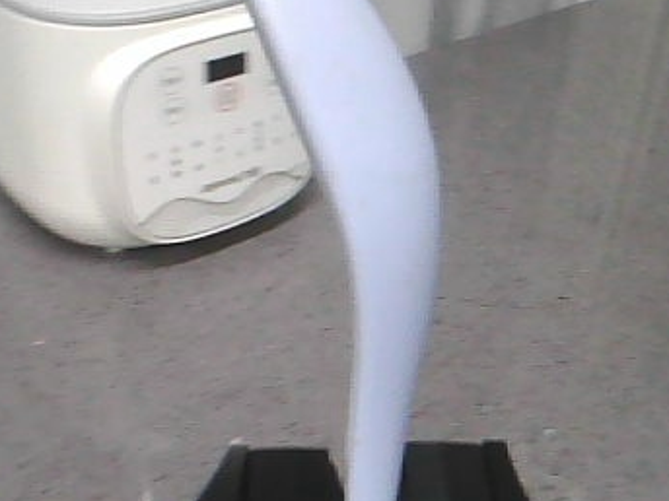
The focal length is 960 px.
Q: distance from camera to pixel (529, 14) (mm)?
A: 1049
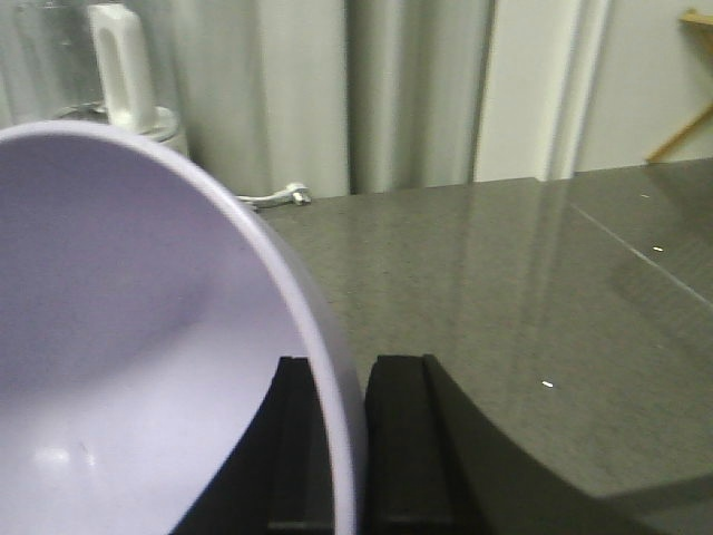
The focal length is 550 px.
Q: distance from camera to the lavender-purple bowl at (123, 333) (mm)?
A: 157
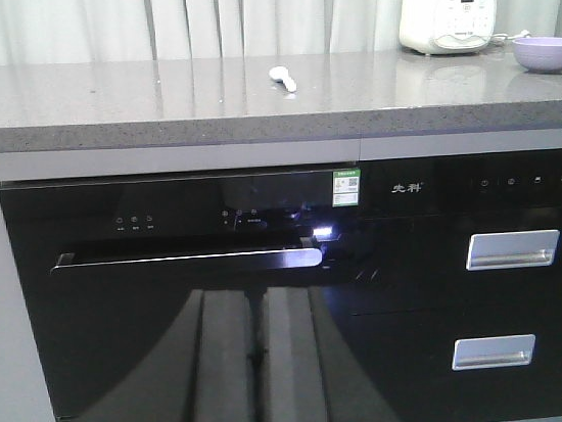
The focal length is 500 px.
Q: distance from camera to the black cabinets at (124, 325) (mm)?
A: 893
